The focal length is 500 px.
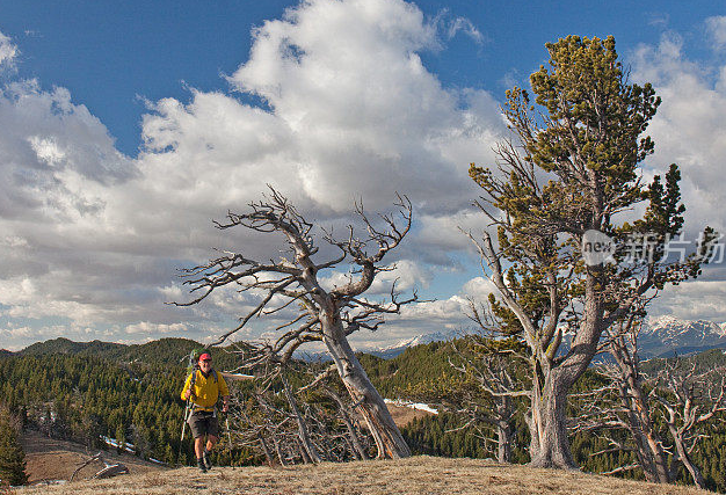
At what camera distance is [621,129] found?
14362 mm

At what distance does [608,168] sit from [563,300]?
4.39 m

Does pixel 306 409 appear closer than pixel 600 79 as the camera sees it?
No

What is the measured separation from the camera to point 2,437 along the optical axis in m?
56.1

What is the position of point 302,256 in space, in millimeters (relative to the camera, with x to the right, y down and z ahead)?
(-1773, 278, 14805)

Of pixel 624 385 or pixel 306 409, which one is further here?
pixel 306 409

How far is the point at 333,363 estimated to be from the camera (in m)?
15.9

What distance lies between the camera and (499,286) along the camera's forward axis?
628 inches

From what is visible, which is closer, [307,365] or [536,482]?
[536,482]

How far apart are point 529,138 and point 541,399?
26.4ft

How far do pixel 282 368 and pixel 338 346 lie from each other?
2.17 metres

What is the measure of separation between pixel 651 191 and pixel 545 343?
5328 mm

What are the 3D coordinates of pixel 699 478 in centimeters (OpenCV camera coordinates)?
(1208, 828, 1775)

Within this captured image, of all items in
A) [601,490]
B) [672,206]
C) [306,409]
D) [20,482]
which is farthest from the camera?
[20,482]

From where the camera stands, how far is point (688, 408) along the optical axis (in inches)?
765

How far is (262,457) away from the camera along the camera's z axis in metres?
37.9

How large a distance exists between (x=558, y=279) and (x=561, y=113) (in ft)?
16.7

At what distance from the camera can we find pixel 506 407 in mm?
21256

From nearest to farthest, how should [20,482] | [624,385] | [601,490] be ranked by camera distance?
[601,490] < [624,385] < [20,482]

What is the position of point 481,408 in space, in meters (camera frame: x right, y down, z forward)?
(5.29, 7.16, 22.21)

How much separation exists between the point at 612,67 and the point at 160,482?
1541cm

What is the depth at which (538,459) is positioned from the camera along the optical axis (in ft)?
45.9

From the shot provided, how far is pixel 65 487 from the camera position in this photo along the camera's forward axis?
8.68m
